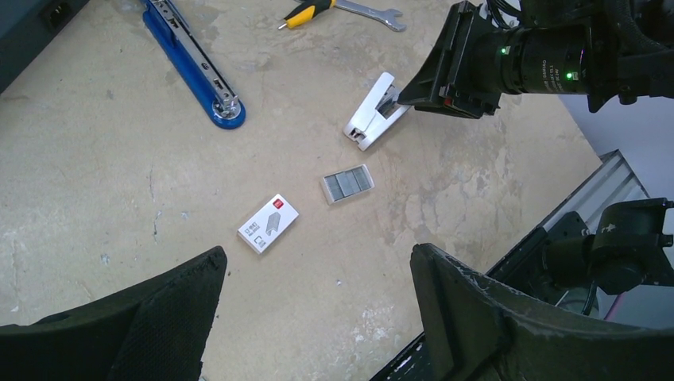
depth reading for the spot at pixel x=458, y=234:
0.43m
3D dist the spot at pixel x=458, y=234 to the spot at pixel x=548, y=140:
0.26m
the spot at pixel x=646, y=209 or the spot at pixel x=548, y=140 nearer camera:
the spot at pixel x=646, y=209
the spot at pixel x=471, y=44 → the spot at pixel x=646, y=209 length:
0.25m
